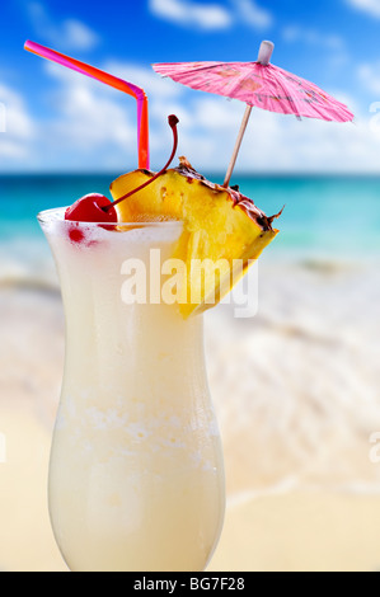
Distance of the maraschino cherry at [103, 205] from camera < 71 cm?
yes
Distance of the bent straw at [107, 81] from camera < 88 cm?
yes
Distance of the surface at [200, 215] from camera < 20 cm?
no
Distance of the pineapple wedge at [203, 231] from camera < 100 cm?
yes
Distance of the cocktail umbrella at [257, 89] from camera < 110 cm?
yes
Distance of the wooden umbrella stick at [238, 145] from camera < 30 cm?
no
